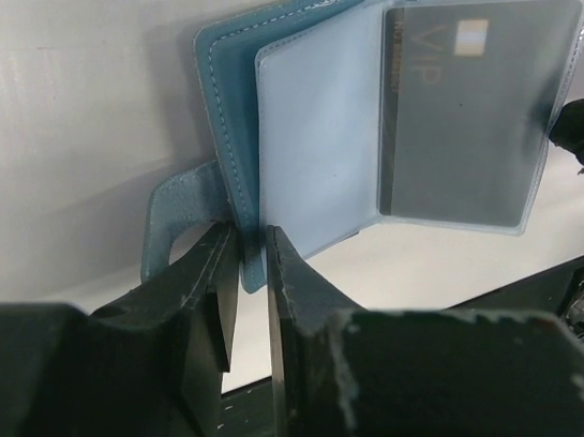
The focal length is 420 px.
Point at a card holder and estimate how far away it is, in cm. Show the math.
Position in the image: (337, 177)
Opposite edges: (259, 130), (554, 115)
Apparent size = √((554 - 259)² + (130 - 115)²) = 295 px
Physical size ≈ 9.4 cm
Depth = focal length × physical size / apparent size = 420 × 9.4 / 295 = 13.4 cm
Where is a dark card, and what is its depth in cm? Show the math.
Position in the image: (475, 72)
Opposite edges: (382, 101), (550, 113)
Apparent size = √((550 - 382)² + (113 - 101)²) = 168 px
Physical size ≈ 5.2 cm
Depth = focal length × physical size / apparent size = 420 × 5.2 / 168 = 13.0 cm
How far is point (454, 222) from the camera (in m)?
0.162
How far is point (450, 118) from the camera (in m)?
0.140
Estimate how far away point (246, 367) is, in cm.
20.3
